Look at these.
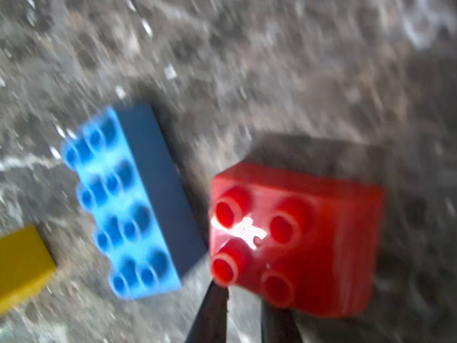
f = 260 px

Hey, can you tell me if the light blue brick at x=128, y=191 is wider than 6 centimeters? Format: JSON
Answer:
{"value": false}
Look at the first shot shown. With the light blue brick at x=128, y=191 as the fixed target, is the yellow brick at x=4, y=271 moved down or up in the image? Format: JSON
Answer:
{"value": "up"}
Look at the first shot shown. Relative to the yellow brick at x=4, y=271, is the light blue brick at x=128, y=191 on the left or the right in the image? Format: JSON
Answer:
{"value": "right"}
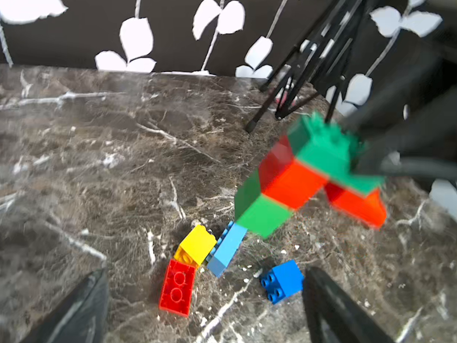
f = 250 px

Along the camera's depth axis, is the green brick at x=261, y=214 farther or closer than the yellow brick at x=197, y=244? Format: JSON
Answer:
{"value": "closer"}
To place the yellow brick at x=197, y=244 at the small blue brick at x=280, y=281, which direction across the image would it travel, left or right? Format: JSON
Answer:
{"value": "right"}
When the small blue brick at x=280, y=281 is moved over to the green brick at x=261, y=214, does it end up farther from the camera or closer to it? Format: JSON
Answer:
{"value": "closer"}
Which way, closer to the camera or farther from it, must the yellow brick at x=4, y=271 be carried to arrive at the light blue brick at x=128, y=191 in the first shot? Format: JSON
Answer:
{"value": "closer"}
